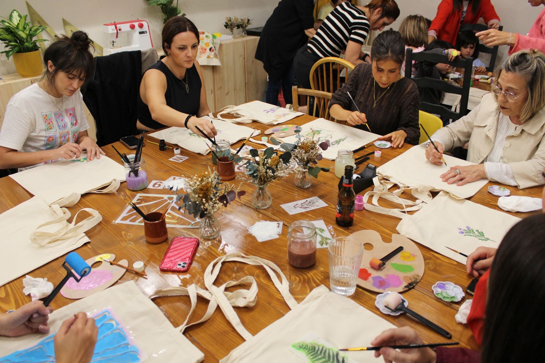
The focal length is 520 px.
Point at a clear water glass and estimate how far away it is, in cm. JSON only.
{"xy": [344, 264], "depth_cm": 115.5}
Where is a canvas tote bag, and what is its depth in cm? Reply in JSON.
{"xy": [71, 180], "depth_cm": 159.9}
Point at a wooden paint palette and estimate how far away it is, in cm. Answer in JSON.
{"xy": [393, 268], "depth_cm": 122.9}
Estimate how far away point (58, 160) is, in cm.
172.8
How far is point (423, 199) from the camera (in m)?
1.510
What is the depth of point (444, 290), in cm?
116.0
